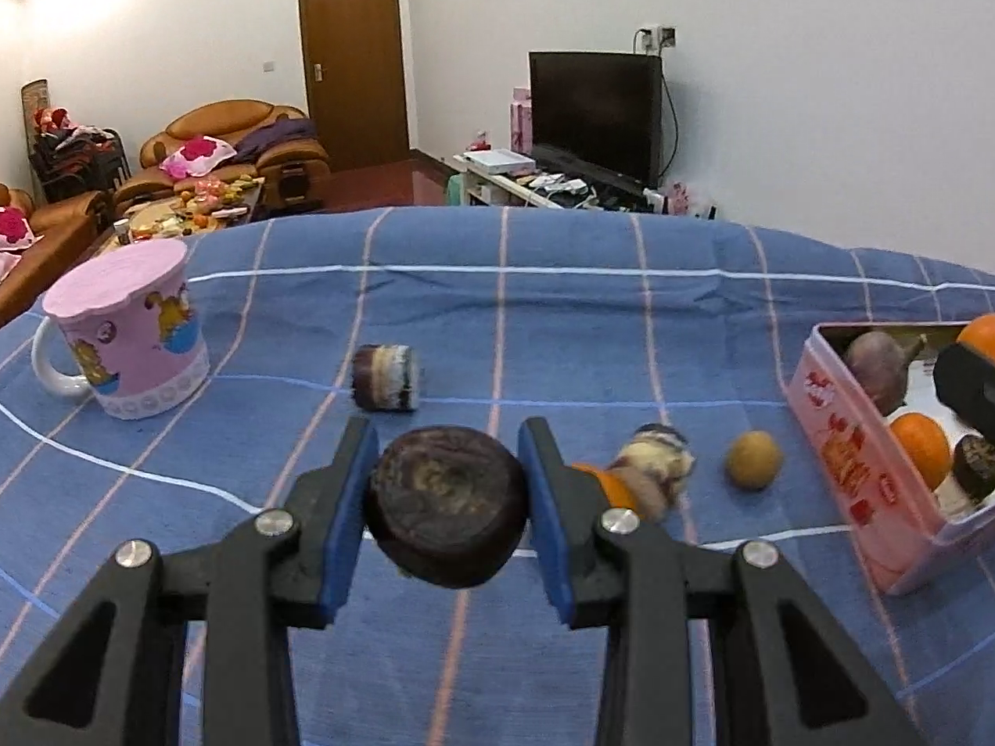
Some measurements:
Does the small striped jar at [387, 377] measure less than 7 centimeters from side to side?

Yes.

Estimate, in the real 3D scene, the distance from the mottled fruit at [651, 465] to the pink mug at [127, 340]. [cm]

26.5 centimeters.

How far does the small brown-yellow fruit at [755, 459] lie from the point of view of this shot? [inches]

6.9 inches.

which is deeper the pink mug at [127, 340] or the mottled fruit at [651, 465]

The pink mug.

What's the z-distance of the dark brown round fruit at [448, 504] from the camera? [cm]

9.5 centimeters.

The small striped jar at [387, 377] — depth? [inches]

9.3 inches.

